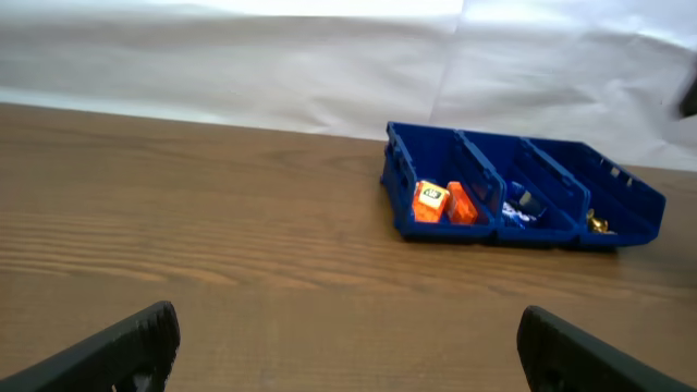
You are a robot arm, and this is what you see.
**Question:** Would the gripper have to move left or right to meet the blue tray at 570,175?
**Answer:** right

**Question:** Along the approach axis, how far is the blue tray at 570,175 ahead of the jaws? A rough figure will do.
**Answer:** around 0.32 m

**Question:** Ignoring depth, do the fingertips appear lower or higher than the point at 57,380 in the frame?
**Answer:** higher

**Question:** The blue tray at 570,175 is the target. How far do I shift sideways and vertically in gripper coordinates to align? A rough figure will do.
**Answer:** 0.24 m to the right / 0.08 m down

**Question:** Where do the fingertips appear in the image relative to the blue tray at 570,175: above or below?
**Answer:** below

